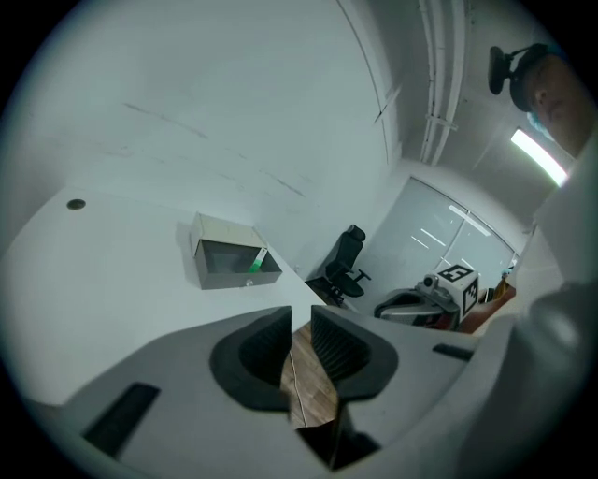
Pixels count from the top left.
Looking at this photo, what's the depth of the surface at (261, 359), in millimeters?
About 70 mm
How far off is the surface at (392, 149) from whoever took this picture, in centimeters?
About 138.4 cm
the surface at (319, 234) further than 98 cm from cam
Yes
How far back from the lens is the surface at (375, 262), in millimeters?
About 1965 mm
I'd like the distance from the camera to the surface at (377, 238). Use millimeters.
About 1990 mm
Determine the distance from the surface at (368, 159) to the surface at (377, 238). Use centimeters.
About 123.2 cm
